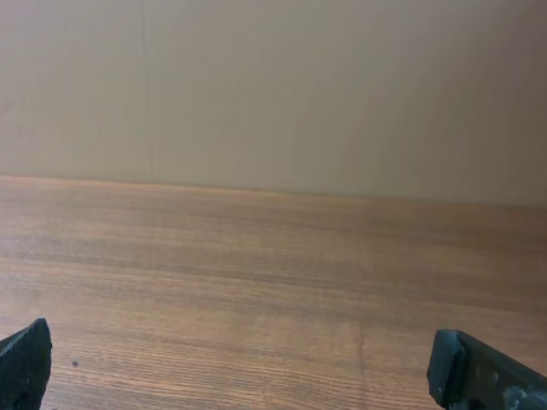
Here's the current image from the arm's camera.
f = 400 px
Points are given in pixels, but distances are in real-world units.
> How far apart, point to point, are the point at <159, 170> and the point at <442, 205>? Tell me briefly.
Around 43.9 centimetres, point to point.
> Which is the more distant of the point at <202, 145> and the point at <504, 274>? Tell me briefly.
Probably the point at <202, 145>.
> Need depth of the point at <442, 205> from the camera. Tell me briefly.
Maybe 61.7 centimetres.
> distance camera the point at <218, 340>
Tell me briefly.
Roughly 34.8 centimetres.
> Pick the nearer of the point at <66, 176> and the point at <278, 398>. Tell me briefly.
The point at <278, 398>.
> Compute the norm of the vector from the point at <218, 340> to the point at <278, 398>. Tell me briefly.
7.6 centimetres or so.
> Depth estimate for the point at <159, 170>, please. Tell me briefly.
Roughly 63.7 centimetres.
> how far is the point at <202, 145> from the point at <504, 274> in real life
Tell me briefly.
~43.0 centimetres
